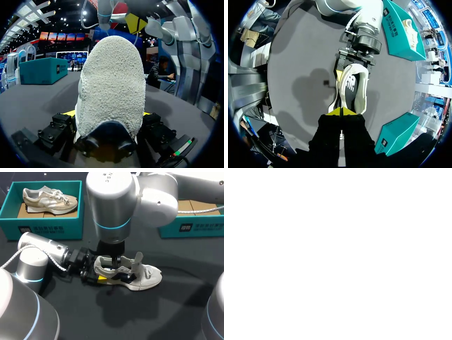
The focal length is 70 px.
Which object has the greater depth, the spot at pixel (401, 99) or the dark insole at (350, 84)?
Given the spot at pixel (401, 99) and the dark insole at (350, 84), the farther one from the lens is the spot at pixel (401, 99).

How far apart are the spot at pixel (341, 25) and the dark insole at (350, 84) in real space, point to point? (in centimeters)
In the real scene, the spot at pixel (341, 25) and the dark insole at (350, 84) are separated by 26.5 cm, point to point.

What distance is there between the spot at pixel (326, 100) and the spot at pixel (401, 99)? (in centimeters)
Measured in 3D, the distance from the spot at pixel (326, 100) to the spot at pixel (401, 99) is 45.3 cm.

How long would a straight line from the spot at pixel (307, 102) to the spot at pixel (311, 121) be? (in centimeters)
From the spot at pixel (307, 102) to the spot at pixel (311, 121) it is 9.0 cm.

